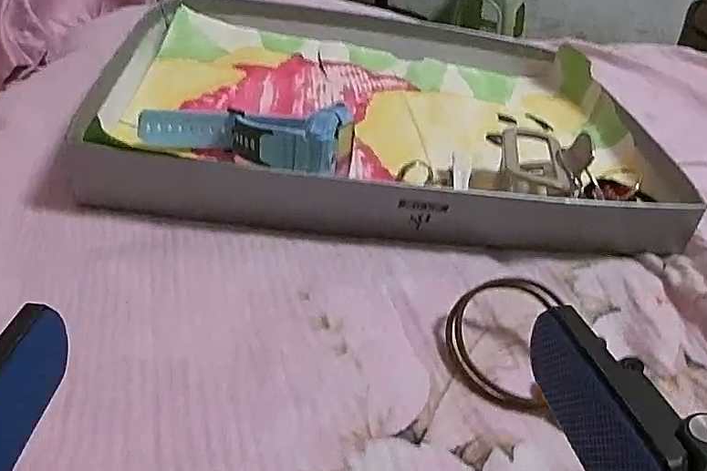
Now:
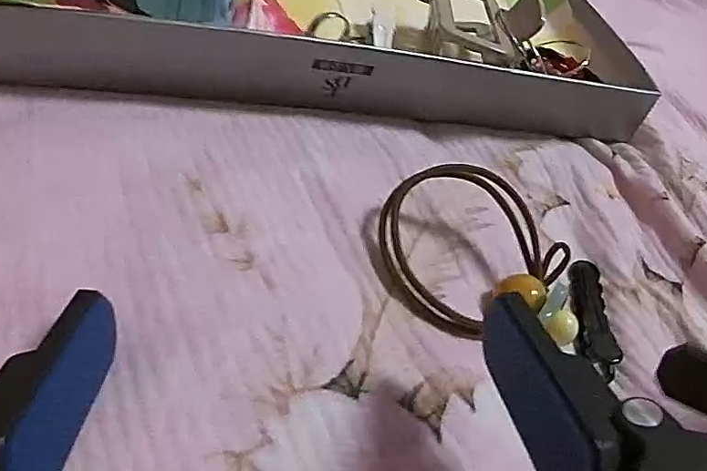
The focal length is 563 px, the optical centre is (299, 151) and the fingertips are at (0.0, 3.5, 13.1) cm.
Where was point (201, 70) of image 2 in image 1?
[309, 209]
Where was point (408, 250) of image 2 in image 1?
[471, 346]
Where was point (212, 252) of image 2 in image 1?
[316, 342]
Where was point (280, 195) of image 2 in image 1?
[370, 304]
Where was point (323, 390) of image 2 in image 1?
[393, 437]
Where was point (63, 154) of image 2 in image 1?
[199, 269]
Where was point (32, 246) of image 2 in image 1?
[175, 334]
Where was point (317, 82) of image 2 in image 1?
[403, 218]
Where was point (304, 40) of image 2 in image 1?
[392, 185]
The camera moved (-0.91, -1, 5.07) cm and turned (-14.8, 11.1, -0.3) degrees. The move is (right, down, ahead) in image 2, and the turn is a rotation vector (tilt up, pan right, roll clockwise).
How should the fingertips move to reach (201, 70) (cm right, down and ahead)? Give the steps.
Same point in image 1: (309, 209)
Lens distortion: small
Corrected for the turn = (309, 209) rotated by (14.8, -11.1, 0.3) degrees = (198, 62)
Parallax in y = 62 - 70 = -8 px, too small to triangulate
Depth ≈ 19.2 cm
Right of the camera = (x - centre x) × depth / focal length = (201 - 299) × 19.2 / 563 = -3.3 cm
Down from the camera = (y - centre y) × depth / focal length = (70 - 151) × 19.2 / 563 = -2.8 cm
From the fingertips = (right, down, depth) - fingertips = (-3.3, -2.8, 19.2) - (0.0, 3.5, 13.1) = (-3.3, -6.3, 6.1) cm
If I closed now, would that point be between the fingertips? no
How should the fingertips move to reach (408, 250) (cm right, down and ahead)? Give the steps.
Same point in image 1: (471, 346)
Lens distortion: too large to triangulate
Depth ≈ 16.7 cm
Right of the camera = (x - centre x) × depth / focal length = (408 - 299) × 16.7 / 563 = 3.2 cm
Down from the camera = (y - centre y) × depth / focal length = (250 - 151) × 16.7 / 563 = 2.9 cm
From the fingertips = (right, down, depth) - fingertips = (3.2, 2.9, 16.7) - (0.0, 3.5, 13.1) = (3.2, -0.6, 3.6) cm
If I closed now, would that point be between the fingertips? no
